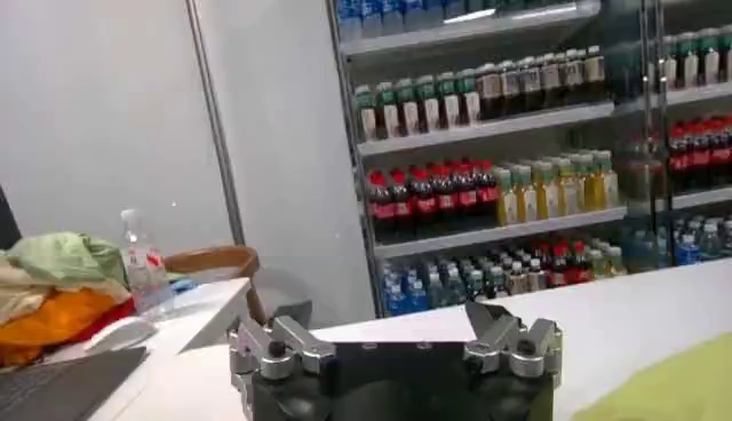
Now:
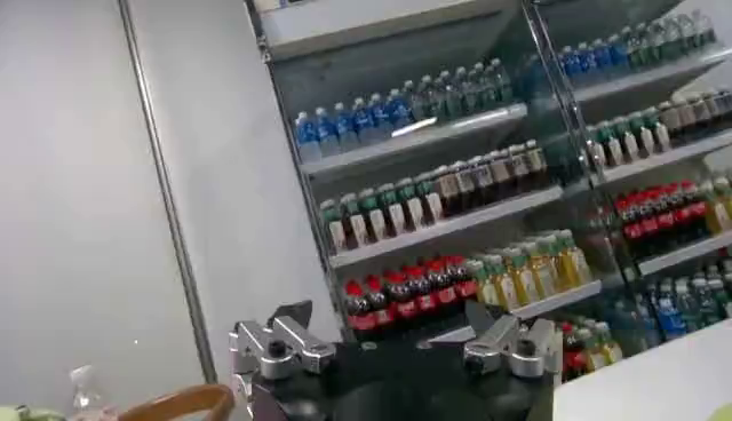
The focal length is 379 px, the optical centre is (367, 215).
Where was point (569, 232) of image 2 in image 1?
[608, 154]
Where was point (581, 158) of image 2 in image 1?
[646, 75]
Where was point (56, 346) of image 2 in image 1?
[105, 194]
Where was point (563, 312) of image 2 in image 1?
[579, 232]
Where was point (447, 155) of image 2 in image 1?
[499, 50]
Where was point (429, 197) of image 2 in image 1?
[468, 96]
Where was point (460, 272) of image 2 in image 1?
[485, 178]
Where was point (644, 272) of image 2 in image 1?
[675, 206]
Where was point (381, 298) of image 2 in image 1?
[403, 191]
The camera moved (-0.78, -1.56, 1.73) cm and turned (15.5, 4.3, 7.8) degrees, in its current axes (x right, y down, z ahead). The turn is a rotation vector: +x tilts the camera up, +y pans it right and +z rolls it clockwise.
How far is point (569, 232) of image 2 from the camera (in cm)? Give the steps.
Match in image 1: (608, 154)
Lens distortion: small
With the camera's turn undone = (608, 154) rotated by (-15.5, -4.3, -7.8) degrees = (563, 229)
Parallax in x = 563 − 569 = -6 px, too small to triangulate
Depth by eye ≈ 136.2 cm
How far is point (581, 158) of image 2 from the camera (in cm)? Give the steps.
Match in image 1: (646, 75)
Lens distortion: small
With the camera's turn undone = (646, 75) rotated by (-15.5, -4.3, -7.8) degrees = (575, 157)
Parallax in x = 575 − 581 = -6 px, too small to triangulate
Depth by eye ≈ 127.1 cm
